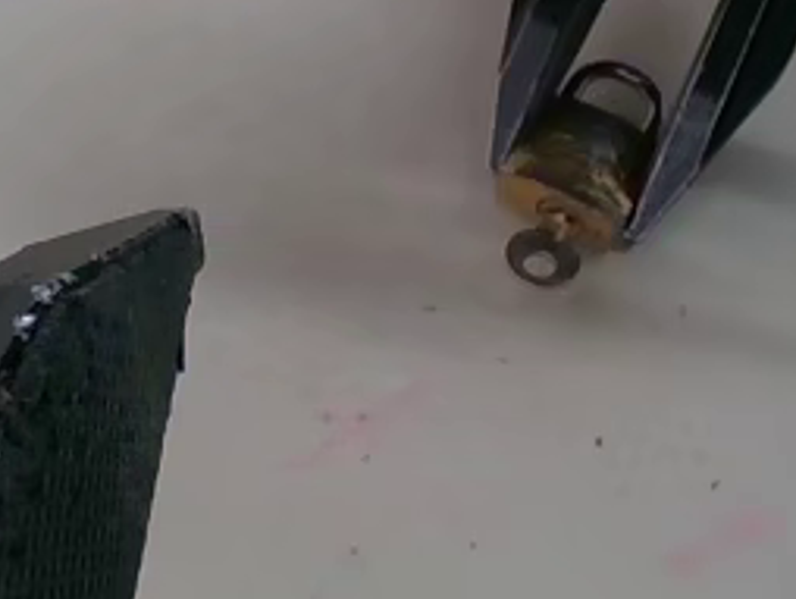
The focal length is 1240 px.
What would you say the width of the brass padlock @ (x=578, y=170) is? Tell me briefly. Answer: Roughly 2.2 centimeters.
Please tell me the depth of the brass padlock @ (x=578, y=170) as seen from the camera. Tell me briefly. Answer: I'd estimate 20.3 centimeters.
